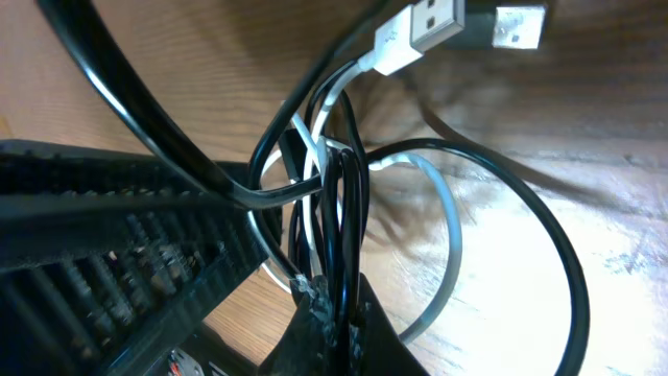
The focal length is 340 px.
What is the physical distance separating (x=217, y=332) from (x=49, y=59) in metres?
0.365

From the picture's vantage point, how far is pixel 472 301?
0.148 metres

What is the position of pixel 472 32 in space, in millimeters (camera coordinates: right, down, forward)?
(47, -51, 113)

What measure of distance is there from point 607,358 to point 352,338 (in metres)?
0.109

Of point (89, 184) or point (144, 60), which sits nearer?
point (89, 184)

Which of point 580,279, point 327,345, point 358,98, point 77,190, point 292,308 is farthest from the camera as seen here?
point 292,308

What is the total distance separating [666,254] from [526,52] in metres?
0.073

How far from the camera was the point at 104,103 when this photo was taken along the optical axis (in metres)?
0.330

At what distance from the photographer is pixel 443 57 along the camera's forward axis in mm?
121

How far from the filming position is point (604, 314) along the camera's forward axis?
0.381ft

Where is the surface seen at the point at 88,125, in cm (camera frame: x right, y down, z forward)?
(-27.7, -6.9, 38.3)

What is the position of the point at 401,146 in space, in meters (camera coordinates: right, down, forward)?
(0.029, -0.016, 0.140)

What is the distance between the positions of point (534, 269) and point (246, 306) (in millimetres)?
231

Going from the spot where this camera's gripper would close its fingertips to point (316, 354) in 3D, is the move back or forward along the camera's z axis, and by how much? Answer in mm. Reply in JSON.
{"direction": "back", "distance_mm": 33}

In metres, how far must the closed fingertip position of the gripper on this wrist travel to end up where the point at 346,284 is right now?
0.017

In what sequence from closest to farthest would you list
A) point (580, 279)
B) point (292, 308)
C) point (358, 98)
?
point (580, 279), point (358, 98), point (292, 308)

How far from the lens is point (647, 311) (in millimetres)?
108

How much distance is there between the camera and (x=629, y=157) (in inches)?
3.85

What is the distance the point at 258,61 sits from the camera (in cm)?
17.9

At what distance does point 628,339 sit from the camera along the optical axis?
11.4 centimetres

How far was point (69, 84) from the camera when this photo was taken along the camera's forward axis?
0.375 metres

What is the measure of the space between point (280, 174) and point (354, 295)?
4.97 inches

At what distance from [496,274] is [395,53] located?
9.5cm

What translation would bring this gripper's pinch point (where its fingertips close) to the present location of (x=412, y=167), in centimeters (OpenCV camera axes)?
(3.5, -4.3, 4.9)

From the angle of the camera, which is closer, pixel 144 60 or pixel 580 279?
pixel 580 279

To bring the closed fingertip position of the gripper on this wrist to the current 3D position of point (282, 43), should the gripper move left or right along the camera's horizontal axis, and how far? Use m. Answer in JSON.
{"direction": "left", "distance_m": 0.024}
